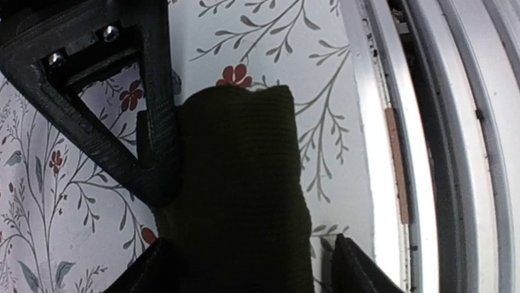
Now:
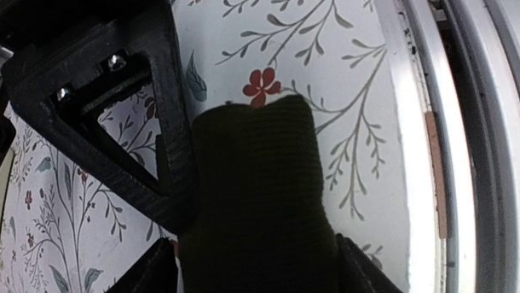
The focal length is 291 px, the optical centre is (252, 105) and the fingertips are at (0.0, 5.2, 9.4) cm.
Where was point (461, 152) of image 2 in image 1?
[419, 145]
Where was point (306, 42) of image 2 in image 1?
[276, 41]
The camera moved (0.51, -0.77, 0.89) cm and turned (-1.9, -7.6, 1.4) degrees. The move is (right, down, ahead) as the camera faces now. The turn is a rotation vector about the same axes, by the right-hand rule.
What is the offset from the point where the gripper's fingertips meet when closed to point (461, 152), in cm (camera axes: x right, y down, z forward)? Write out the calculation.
In image 1: (419, 145)
Lens distortion: too large to triangulate
Estimated depth ~ 10.1 cm
Right of the camera ~ 8.9 cm
Down from the camera ~ 2.0 cm
Offset = (right, down, depth) - fingertips = (8.9, 2.0, 10.1) - (0.0, 5.2, 9.4) = (8.9, -3.2, 0.7) cm
If I closed now, would that point be between the fingertips? no
